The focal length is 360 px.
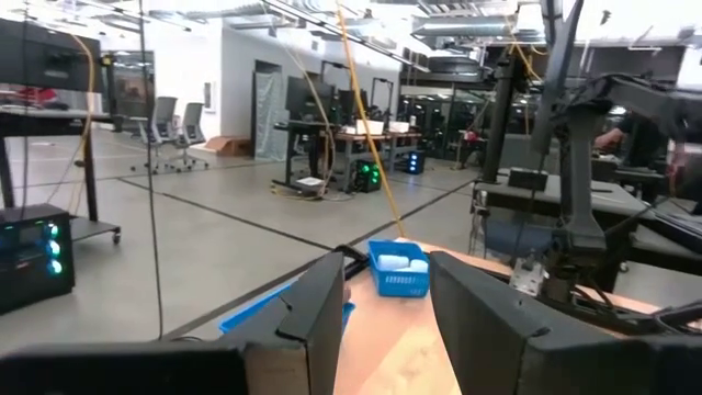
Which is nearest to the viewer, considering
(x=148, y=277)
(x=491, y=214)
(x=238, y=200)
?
(x=491, y=214)

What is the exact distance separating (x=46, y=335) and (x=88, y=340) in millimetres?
213

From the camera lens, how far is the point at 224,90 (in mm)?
5834

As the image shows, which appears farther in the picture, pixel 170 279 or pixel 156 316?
pixel 170 279

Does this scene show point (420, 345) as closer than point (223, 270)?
Yes

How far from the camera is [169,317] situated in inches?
76.09

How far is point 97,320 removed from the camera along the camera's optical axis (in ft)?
6.011

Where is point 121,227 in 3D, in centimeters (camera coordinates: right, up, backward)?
(-191.8, -21.4, -290.4)

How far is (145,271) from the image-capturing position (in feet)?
7.825

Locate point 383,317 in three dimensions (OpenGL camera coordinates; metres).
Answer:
(0.049, -0.192, -0.589)

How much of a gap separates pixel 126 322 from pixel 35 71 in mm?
1608

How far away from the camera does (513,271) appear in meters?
0.767

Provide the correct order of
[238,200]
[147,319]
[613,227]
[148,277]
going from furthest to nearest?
[238,200], [148,277], [147,319], [613,227]

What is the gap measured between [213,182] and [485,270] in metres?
4.599

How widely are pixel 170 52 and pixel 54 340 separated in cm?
526.4

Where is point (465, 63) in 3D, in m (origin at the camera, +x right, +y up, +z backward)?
(1.762, 2.185, -5.575)

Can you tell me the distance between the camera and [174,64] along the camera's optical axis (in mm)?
5707

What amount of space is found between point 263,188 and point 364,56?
2.663m

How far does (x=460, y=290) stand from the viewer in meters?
0.082

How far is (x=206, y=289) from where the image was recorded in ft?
7.441

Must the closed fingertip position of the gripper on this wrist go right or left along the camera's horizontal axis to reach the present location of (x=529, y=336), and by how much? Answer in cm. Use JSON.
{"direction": "right", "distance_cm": 1.9}

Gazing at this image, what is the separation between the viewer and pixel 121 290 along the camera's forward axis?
213.0 cm

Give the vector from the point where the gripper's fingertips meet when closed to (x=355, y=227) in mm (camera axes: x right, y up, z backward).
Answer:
(11, -246, -3528)

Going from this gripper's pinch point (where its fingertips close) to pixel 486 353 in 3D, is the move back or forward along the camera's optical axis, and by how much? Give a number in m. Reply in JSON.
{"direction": "back", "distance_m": 0.039}

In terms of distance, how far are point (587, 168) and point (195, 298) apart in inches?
84.35

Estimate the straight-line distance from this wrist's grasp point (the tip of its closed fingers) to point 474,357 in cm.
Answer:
4.0

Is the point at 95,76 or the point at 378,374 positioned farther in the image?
the point at 95,76
